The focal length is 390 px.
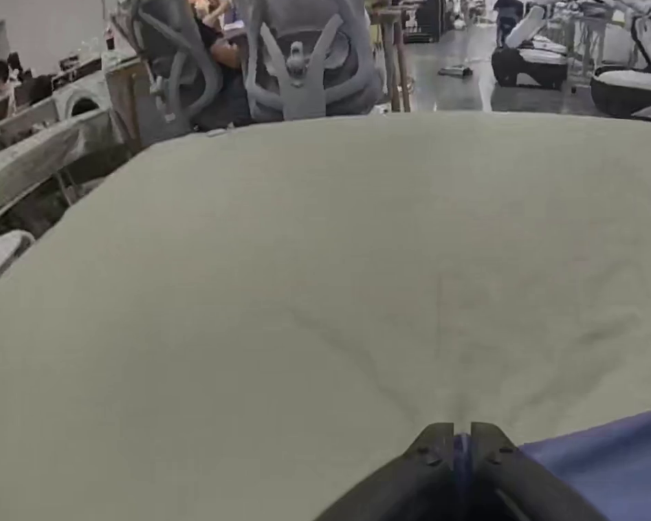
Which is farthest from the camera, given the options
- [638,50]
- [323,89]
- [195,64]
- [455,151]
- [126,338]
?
[638,50]

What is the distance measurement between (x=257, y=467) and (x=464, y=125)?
72.7cm

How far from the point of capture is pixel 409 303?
343mm

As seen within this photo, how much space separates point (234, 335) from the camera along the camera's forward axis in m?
0.359

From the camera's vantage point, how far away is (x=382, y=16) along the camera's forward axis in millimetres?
1320

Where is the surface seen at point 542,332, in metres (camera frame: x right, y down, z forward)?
(0.172, 0.060, 0.278)

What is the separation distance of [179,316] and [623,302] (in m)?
0.435

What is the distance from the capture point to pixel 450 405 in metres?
0.249

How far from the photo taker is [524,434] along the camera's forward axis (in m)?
0.213

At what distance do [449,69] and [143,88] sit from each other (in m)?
3.143

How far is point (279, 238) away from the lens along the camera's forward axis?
0.486 metres

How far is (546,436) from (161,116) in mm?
1880

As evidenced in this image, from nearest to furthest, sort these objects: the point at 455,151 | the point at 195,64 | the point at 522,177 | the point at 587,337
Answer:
1. the point at 587,337
2. the point at 522,177
3. the point at 455,151
4. the point at 195,64

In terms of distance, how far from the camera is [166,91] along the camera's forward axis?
1573 mm

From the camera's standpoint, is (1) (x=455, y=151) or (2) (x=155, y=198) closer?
(1) (x=455, y=151)

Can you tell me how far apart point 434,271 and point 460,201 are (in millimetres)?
151

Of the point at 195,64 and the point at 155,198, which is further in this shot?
the point at 195,64

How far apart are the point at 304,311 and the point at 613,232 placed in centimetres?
35.3

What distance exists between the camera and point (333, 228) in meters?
0.481

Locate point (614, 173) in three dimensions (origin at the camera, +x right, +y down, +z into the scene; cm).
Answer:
(43.8, -14.2, 47.9)

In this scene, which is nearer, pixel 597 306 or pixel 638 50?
pixel 597 306

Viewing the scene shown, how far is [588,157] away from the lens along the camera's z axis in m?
0.537

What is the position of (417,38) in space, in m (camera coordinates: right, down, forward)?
(1.388, -3.987, 6.179)
